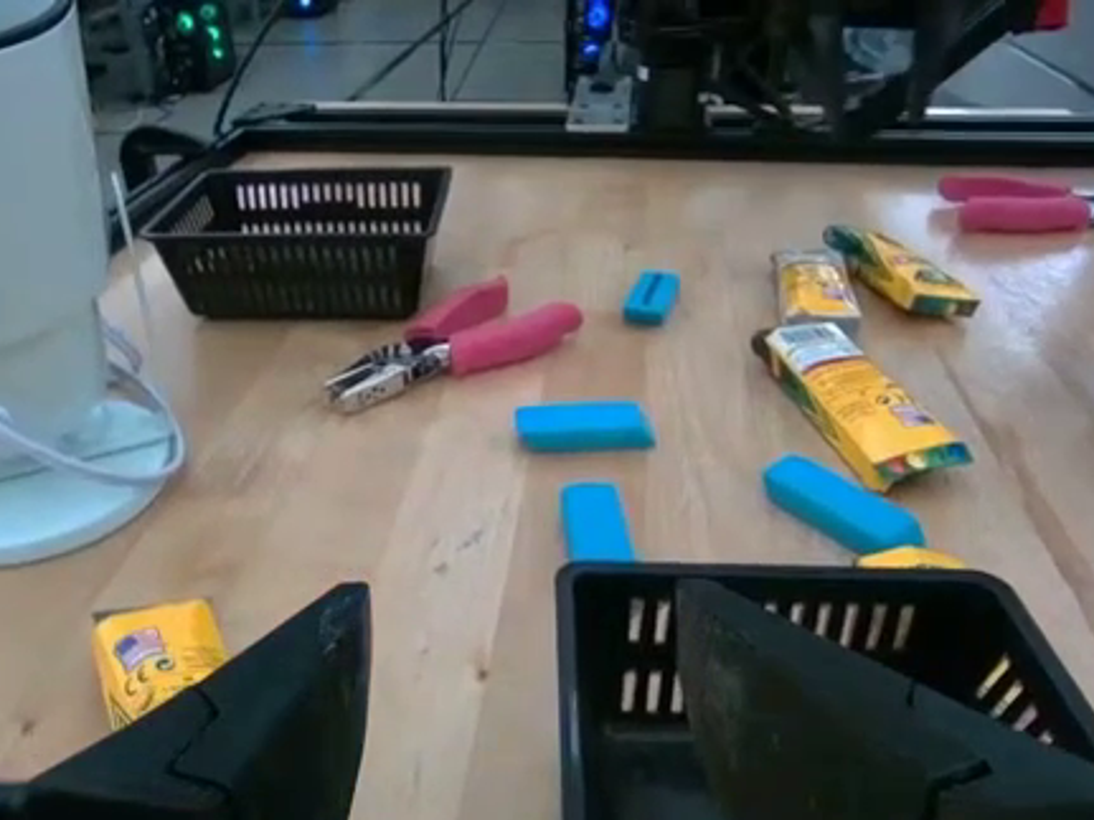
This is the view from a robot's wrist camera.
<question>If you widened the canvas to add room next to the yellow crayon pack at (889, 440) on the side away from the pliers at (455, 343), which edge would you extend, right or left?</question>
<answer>Right</answer>
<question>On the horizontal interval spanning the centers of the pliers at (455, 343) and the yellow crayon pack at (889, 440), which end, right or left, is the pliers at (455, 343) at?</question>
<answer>Left</answer>
